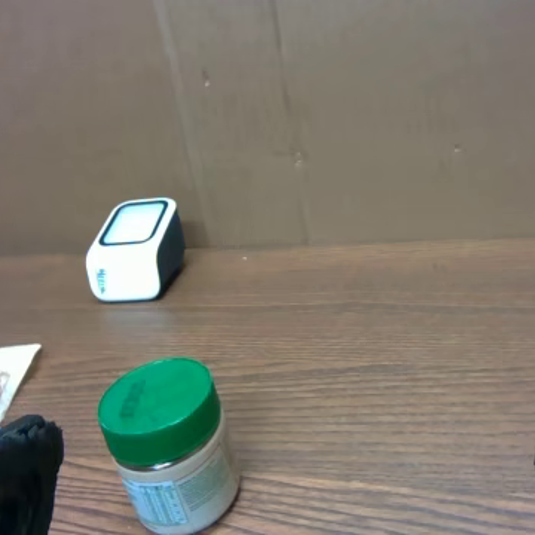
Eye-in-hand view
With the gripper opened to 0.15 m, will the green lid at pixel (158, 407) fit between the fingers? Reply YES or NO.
YES

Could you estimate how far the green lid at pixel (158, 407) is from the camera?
26.4 cm

